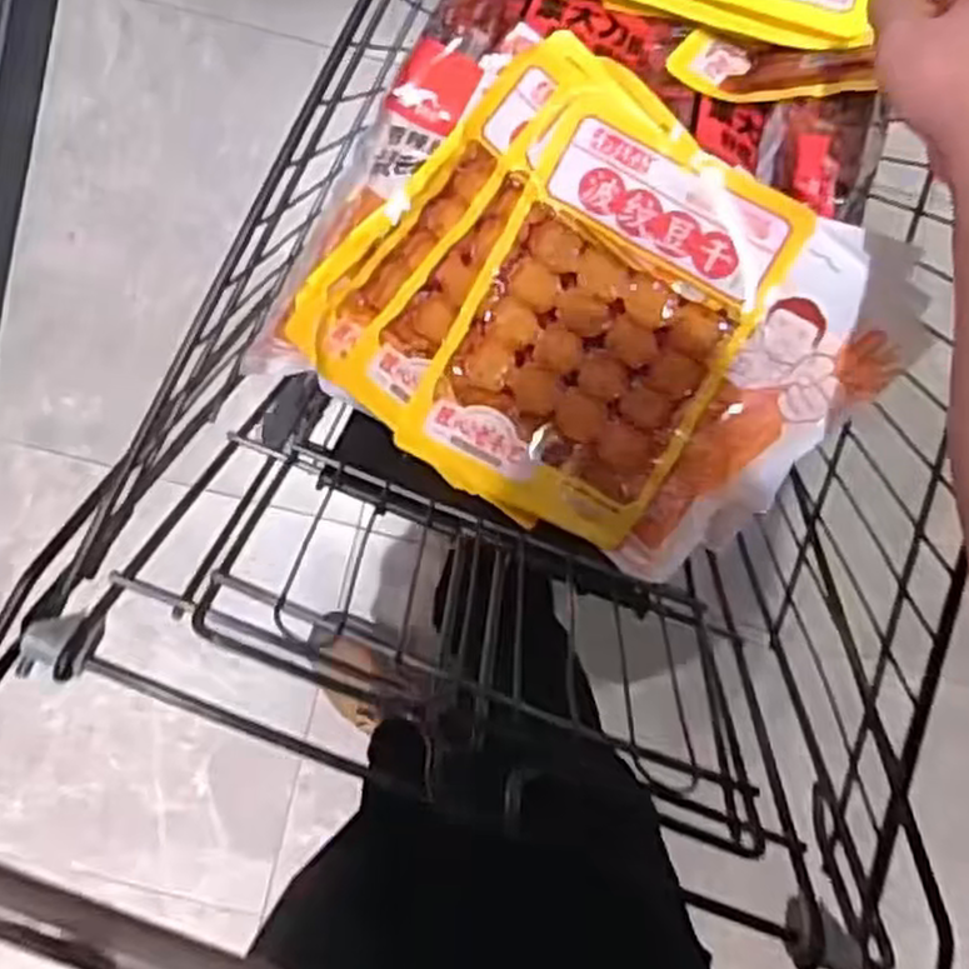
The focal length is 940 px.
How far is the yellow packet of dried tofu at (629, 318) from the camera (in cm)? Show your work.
Edge pixels: (683, 131), (470, 495)
Actual size ≈ 26.2 cm
Size in the image = √((683 - 470)² + (495 - 131)²) = 422 px
Distance from the camera = focal length × actual size / size in the image = 940 × 26.2 / 422 = 58.4 cm
